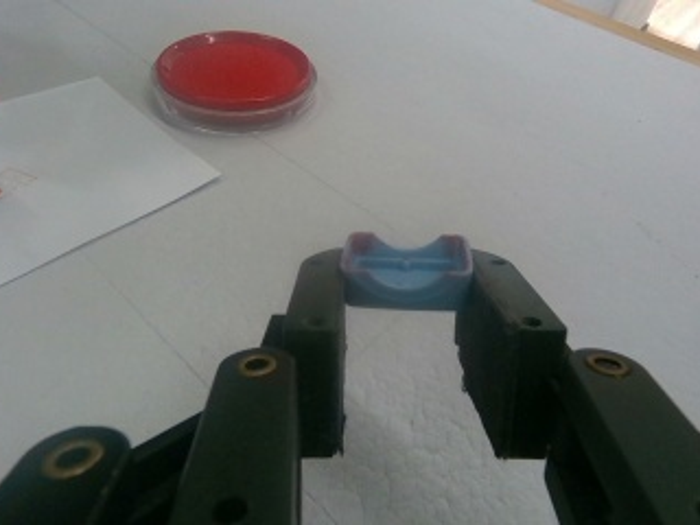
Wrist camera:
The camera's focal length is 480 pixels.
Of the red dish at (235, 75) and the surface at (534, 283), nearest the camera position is the surface at (534, 283).
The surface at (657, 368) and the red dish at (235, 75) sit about 216mm from each other.
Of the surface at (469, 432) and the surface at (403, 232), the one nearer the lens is the surface at (469, 432).
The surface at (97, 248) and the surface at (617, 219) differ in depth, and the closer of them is the surface at (97, 248).
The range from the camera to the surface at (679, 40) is 1983mm.
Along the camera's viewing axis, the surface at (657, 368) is 156mm out.
